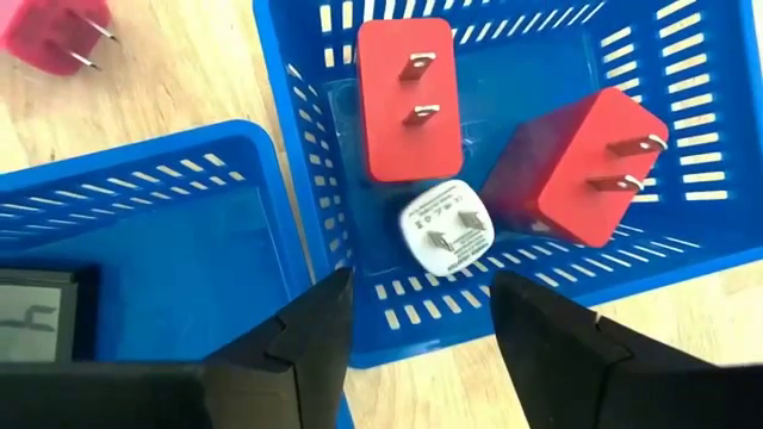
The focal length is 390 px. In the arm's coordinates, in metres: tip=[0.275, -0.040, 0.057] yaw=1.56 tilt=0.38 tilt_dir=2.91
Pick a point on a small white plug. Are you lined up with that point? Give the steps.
Small white plug: pixel (445, 227)
Spot straight below the gripper: (395, 260)
Gap right in the picture ≈ 0.011 m
Gap up in the picture ≈ 0.015 m
Picture right, in the arm's axes = (cos(yaw), sin(yaw)) = (cos(1.56), sin(1.56)) = (0.011, 1.000)
Picture up, in the arm's axes = (-sin(yaw), cos(yaw)) = (-1.000, 0.011)
Move = gap right × picture right + gap up × picture up = 0.011 × (0.011, 1.000) + 0.015 × (-1.000, 0.011) = (-0.015, 0.011) m
Target = tip + move = (0.275, -0.040) + (-0.015, 0.011) = (0.260, -0.029) m
Distance to move = √((-0.015)² + 0.011²) = 0.019 m
Lined up (within 0.02 m)? 0.019 < 0.02, so yes
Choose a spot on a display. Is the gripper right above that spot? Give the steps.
Display: pixel (29, 316)
Spot straight below the gripper: (395, 260)
Gap right in the picture ≈ -0.139 m
Gap up in the picture ≈ -0.019 m
Picture right, in the arm's axes = (cos(yaw), sin(yaw)) = (cos(1.56), sin(1.56)) = (0.011, 1.000)
Picture up, in the arm's axes = (-sin(yaw), cos(yaw)) = (-1.000, 0.011)
Move = gap right × picture right + gap up × picture up = -0.139 × (0.011, 1.000) + (-0.019) × (-1.000, 0.011) = (0.017, -0.139) m
Target = tip + move = (0.275, -0.040) + (0.017, -0.139) = (0.292, -0.179) m
Distance to move = √(0.017² + (-0.139)²) = 0.140 m
Lined up (within 0.02 m)? 0.140 ≥ 0.02, so no
